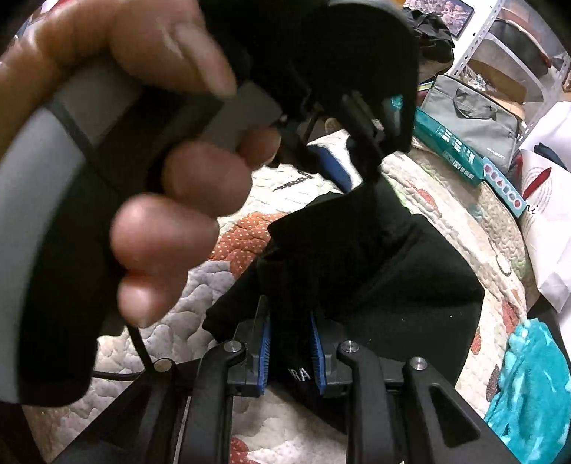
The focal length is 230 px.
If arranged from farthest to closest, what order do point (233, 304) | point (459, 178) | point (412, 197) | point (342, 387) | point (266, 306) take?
point (459, 178)
point (412, 197)
point (233, 304)
point (266, 306)
point (342, 387)

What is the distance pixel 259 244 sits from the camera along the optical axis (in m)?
0.194

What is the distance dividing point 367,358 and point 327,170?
0.124 meters

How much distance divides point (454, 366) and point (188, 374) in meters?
0.165

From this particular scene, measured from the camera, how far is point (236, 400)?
11.2cm

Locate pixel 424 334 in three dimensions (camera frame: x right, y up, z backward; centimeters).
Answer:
(9.2, -6.7, -11.9)

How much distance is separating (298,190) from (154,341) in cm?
21.1

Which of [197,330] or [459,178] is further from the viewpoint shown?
[459,178]

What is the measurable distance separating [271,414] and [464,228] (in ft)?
1.568

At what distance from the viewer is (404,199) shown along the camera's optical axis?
33.1 cm

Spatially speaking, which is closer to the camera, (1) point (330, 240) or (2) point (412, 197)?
(1) point (330, 240)

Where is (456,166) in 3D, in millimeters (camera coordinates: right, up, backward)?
(429, 171, -439)

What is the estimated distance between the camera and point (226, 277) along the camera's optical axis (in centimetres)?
16.6

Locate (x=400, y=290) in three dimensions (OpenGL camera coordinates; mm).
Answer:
(77, -38, -135)

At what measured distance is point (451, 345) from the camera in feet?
0.370

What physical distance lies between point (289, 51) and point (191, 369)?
0.349 ft

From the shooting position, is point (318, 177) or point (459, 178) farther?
point (459, 178)

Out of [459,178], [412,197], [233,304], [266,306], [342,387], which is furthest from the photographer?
[459,178]

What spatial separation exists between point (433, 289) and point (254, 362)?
0.132 meters

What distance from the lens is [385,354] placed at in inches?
4.62

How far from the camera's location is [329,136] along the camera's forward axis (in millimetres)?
431

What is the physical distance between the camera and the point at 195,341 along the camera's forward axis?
0.129m

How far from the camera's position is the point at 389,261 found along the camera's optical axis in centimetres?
14.3
